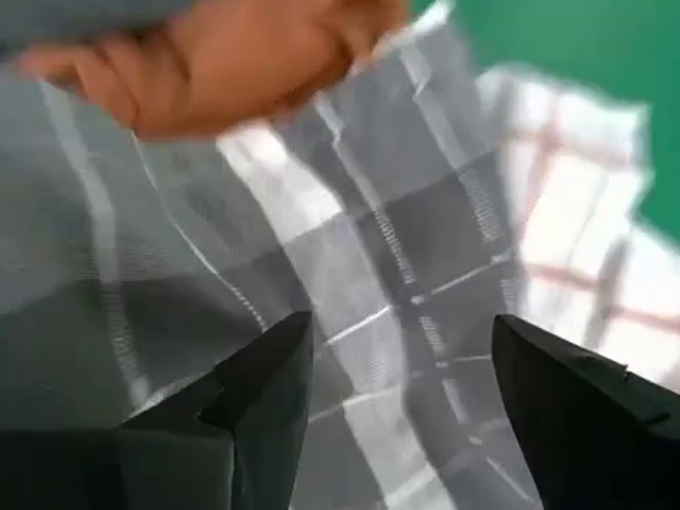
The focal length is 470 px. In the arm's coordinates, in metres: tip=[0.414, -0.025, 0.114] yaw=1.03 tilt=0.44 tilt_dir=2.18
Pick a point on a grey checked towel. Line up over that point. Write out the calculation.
Grey checked towel: pixel (369, 237)
Spot straight below the gripper: (337, 301)
Gap right in the picture ≈ 0.000 m
Gap up in the picture ≈ 0.025 m
Picture right, in the arm's axes = (cos(yaw), sin(yaw)) = (cos(1.03), sin(1.03)) = (0.515, 0.857)
Picture up, in the arm's axes = (-sin(yaw), cos(yaw)) = (-0.857, 0.515)
Move = gap right * picture right + gap up * picture up = 0.000 * (0.515, 0.857) + 0.025 * (-0.857, 0.515) = (-0.021, 0.013) m
New position = tip + move = (0.414, -0.025) + (-0.021, 0.013) = (0.393, -0.012) m
Length of the move = sqrt((-0.021)^2 + 0.013^2) = 0.025 m
Already lined up (within 0.02 m)? 0.025 >= 0.02, so no
